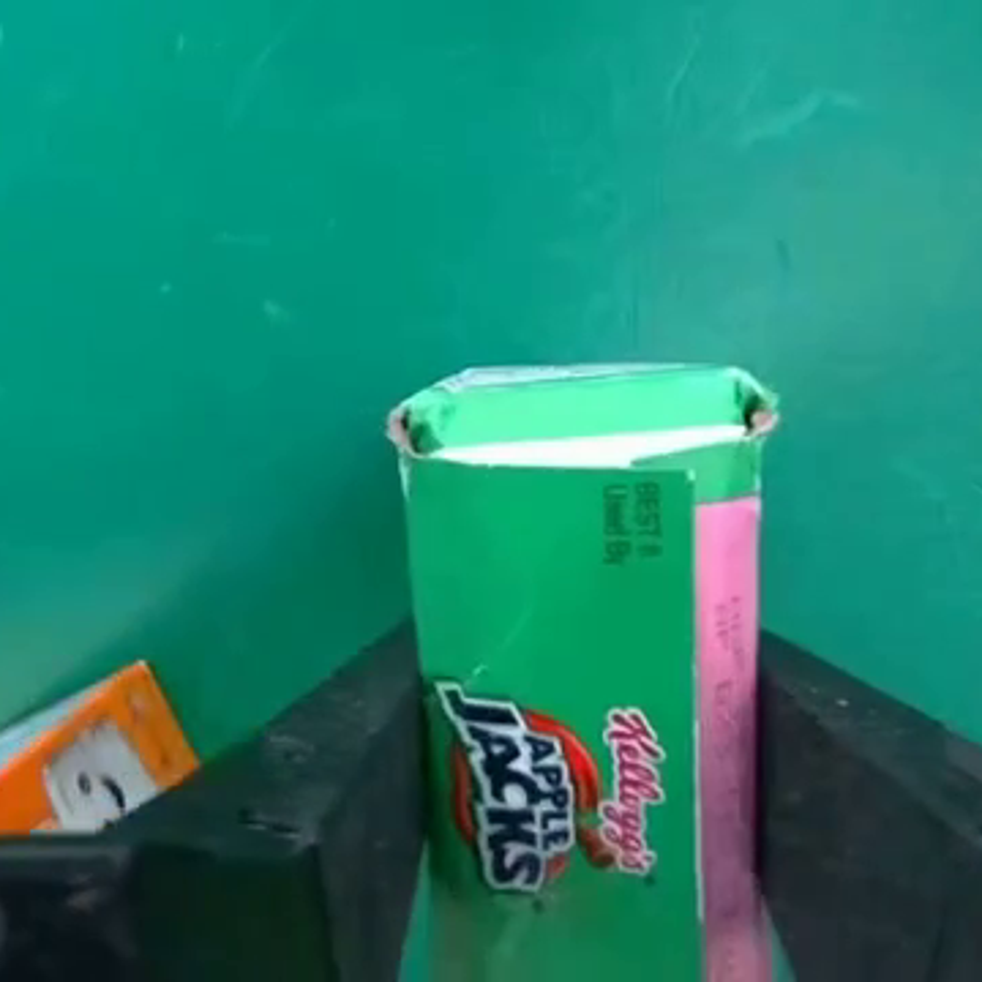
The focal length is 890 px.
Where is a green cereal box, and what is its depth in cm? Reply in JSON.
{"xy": [582, 467], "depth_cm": 8.0}
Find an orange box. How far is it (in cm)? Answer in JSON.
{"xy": [96, 751], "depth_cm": 18.4}
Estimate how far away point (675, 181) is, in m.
0.204
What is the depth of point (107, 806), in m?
0.178
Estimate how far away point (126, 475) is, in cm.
20.9
